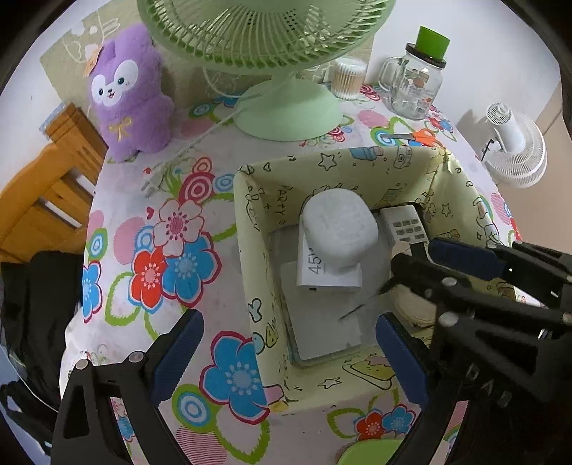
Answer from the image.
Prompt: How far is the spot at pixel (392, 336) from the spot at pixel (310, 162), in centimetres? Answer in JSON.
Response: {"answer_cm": 11.8}

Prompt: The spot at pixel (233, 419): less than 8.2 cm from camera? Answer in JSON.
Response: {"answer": false}

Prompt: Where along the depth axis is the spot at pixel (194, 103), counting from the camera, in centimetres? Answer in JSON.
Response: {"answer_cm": 31.6}

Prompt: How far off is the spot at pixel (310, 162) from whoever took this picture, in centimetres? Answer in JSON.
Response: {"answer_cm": 14.1}

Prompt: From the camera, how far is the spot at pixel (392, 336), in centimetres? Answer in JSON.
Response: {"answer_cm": 8.7}

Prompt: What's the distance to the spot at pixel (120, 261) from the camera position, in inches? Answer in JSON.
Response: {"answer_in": 8.5}

